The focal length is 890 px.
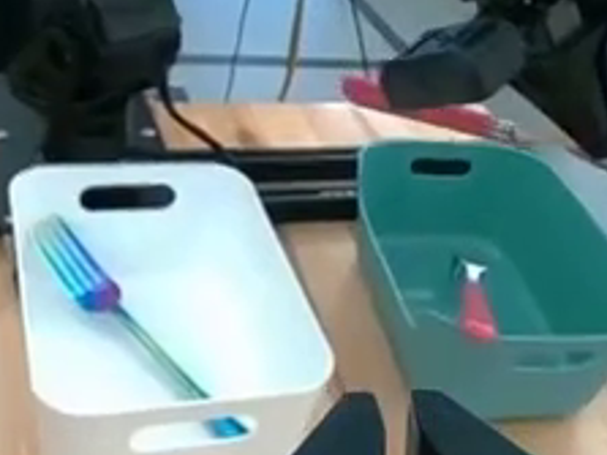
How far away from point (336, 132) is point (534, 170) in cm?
21.1

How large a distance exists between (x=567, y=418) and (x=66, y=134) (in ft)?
1.17

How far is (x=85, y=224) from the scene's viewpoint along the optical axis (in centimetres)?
52.8

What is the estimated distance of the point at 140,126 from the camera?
676 millimetres

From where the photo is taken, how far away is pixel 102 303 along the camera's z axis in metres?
0.51

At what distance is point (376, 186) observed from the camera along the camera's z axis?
61.9cm

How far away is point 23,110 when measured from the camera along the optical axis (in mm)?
663

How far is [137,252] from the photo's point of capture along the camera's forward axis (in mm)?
546

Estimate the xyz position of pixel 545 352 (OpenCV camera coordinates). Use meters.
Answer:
(0.131, 0.068, 0.472)

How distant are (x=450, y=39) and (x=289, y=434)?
0.636 ft

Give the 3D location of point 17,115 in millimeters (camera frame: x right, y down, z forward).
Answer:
(-211, -82, 659)

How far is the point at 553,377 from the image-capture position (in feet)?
1.61

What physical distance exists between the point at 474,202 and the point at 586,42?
0.28 meters

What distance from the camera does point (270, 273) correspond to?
48.7 centimetres

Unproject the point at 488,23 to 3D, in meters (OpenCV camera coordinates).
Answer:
(0.074, -0.081, 0.355)

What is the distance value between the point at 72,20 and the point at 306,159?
0.800ft

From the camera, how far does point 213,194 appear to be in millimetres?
540
